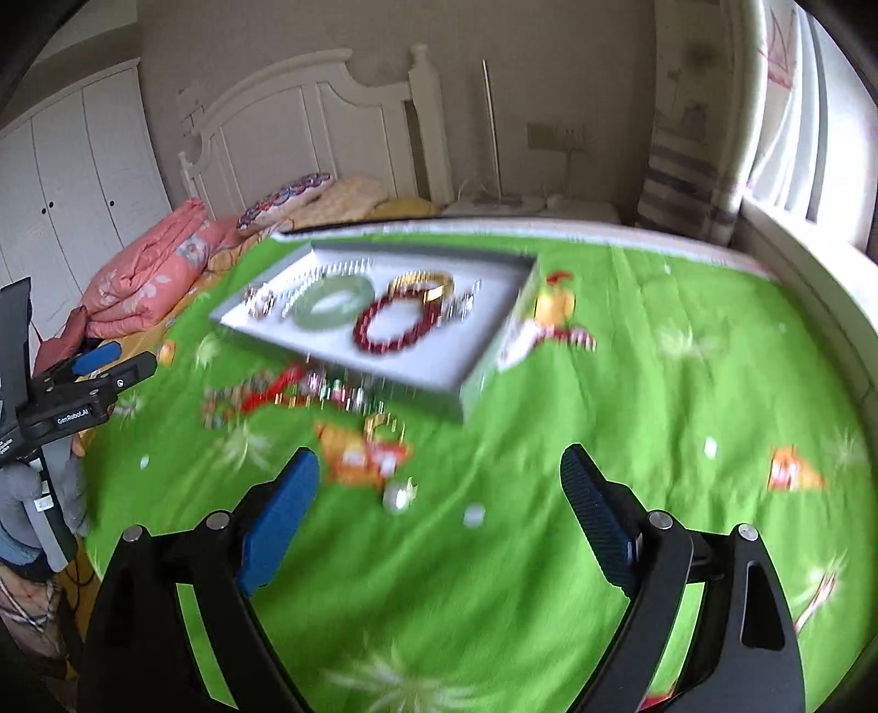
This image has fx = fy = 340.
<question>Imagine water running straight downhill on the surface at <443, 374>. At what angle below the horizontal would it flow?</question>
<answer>Approx. 1 degree</answer>
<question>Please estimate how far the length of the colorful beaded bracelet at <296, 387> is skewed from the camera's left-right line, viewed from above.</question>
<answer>Approx. 1 degree</answer>
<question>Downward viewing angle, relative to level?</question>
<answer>Approx. 41 degrees</answer>
